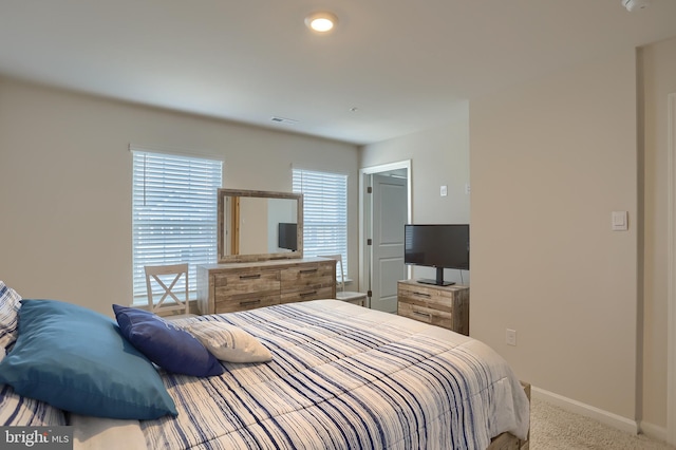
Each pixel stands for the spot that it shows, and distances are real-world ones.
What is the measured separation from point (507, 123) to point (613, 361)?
78.0 inches

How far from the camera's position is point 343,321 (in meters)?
2.12

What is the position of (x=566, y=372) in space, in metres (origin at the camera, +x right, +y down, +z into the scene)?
(1.74, 1.12, 2.63)

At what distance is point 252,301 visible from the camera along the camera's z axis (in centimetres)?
366

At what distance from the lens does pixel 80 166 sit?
3195 millimetres

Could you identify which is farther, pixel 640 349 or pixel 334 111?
pixel 334 111

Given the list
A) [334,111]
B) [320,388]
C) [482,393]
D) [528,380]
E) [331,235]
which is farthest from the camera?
[331,235]

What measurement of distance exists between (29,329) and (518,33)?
2.88 meters

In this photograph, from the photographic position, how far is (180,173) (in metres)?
3.77

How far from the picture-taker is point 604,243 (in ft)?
8.01

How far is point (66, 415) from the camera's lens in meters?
1.02

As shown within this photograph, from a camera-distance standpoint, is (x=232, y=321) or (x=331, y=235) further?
(x=331, y=235)

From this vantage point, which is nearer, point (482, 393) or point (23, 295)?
point (482, 393)

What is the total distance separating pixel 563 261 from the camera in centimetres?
265

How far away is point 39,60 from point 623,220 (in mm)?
4275

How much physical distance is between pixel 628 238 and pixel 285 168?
352cm

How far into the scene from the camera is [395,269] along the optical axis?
5520 mm

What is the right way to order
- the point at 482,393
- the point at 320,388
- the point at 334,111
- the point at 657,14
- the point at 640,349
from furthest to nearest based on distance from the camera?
the point at 334,111, the point at 640,349, the point at 657,14, the point at 482,393, the point at 320,388

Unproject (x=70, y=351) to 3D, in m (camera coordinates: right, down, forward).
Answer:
(-0.81, 0.38, 1.04)

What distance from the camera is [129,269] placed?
3434 millimetres

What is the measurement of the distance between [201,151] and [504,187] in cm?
313

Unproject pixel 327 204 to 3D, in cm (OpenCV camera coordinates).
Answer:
(-14, -30, 497)

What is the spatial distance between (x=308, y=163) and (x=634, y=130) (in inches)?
133
